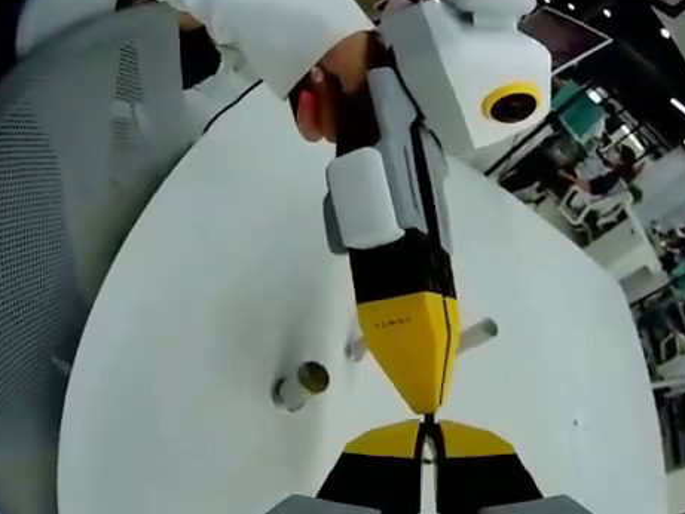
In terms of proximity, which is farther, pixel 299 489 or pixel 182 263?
pixel 182 263

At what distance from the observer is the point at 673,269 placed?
6.961ft

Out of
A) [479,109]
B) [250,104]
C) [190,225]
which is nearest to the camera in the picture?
[479,109]

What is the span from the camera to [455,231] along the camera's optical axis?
1.397 ft

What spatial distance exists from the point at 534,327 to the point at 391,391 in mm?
276

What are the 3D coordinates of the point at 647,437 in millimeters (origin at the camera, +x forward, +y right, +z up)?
(385, 705, -435)

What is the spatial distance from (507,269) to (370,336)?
41.5 centimetres

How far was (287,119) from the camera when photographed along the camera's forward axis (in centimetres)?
40.0

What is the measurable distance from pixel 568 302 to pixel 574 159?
2.12 meters

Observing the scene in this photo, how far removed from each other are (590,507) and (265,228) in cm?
57.2

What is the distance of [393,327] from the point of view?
0.327 ft

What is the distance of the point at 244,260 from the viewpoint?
0.27 meters

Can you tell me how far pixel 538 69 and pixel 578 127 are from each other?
5.906 feet

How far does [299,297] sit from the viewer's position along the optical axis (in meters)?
0.27

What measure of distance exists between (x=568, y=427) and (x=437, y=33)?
478 millimetres

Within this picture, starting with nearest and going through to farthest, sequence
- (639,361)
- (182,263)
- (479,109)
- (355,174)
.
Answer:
(355,174), (479,109), (182,263), (639,361)

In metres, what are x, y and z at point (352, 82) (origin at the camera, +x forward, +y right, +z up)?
(0.115, 0.001, 0.071)

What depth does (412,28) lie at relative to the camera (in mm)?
100

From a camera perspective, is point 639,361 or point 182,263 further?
point 639,361

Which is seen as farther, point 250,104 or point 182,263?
point 250,104

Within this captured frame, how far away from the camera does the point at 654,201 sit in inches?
125.36

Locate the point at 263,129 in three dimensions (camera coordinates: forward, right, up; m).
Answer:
(0.368, -0.105, 0.159)

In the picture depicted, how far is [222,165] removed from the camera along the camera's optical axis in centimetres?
31.1
